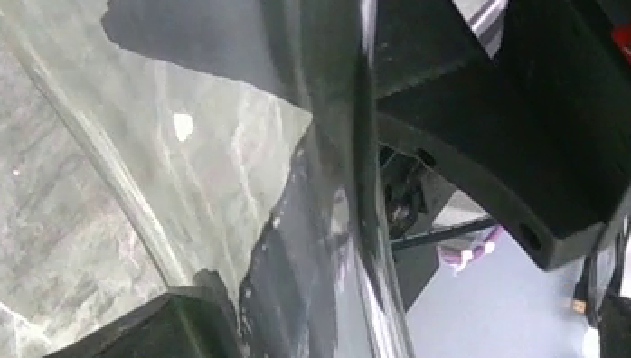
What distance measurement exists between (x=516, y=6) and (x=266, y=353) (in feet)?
0.28

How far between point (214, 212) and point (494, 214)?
69 mm

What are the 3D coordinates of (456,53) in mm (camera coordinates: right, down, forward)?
(33, -29, 181)

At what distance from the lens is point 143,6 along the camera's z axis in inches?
5.77

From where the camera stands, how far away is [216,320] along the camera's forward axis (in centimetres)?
13.8

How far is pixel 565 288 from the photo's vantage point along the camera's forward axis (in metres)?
0.77

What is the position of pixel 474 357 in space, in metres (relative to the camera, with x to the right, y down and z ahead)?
(0.127, 0.142, 0.605)

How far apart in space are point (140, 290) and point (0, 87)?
97mm

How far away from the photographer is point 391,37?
0.603ft

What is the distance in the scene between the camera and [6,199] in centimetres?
26.7

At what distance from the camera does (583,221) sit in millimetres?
161

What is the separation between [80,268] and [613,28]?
0.714 feet

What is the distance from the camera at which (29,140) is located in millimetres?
271

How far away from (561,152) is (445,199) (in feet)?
1.07

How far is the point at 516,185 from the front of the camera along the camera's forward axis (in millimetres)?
165

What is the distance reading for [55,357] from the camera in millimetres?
112

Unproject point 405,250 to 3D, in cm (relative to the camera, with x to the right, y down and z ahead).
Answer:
(5.7, 4.4, 47.5)
